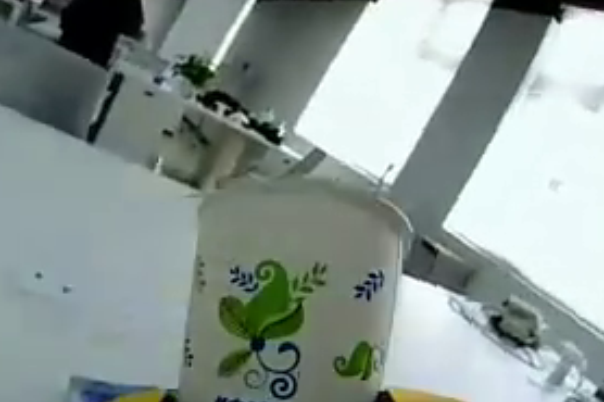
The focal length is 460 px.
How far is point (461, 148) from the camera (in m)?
2.933
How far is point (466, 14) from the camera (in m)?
3.380
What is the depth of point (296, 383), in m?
0.098
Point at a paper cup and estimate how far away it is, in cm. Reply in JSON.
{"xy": [298, 257], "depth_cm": 10.5}
